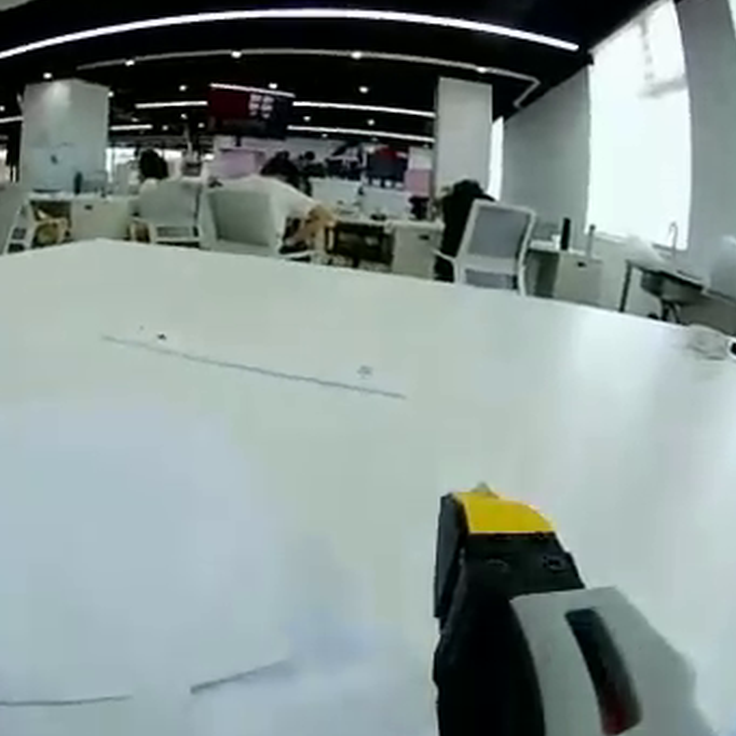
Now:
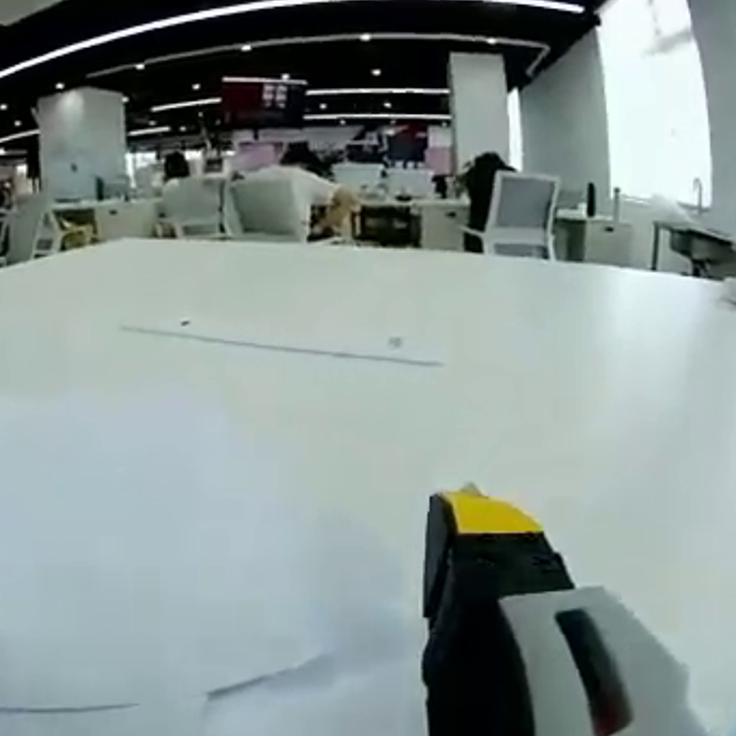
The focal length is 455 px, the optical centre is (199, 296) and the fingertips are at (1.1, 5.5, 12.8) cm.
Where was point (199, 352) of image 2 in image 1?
[177, 366]
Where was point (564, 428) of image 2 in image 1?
[519, 462]
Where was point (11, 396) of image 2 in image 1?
out of view
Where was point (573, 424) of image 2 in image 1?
[528, 459]
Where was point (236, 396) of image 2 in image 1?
[211, 412]
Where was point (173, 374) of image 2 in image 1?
[151, 386]
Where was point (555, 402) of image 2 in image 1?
[513, 437]
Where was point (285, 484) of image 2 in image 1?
[259, 500]
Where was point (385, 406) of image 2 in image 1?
[352, 432]
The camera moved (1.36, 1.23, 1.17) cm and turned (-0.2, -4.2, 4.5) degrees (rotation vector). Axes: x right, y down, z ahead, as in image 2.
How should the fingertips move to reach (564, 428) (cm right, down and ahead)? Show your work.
Match in image 1: (519, 462)
Lens distortion: too large to triangulate
Depth by eye: about 20.2 cm
Right of the camera: about 22.3 cm
Down from the camera: about 8.1 cm
Offset = (right, down, depth) - fingertips = (22.3, 8.1, 20.2) - (1.1, 5.5, 12.8) = (21.2, 2.6, 7.4) cm
Is that point where the fingertips would close? no
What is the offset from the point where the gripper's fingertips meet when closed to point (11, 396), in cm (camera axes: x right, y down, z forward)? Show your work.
Match in image 1: out of view, so can't triangulate
Depth by eye: about 30.0 cm
Right of the camera: about -13.4 cm
Down from the camera: about 7.1 cm
Offset = (right, down, depth) - fingertips = (-13.4, 7.1, 30.0) - (1.1, 5.5, 12.8) = (-14.5, 1.6, 17.2) cm
Is that point where the fingertips would close? no
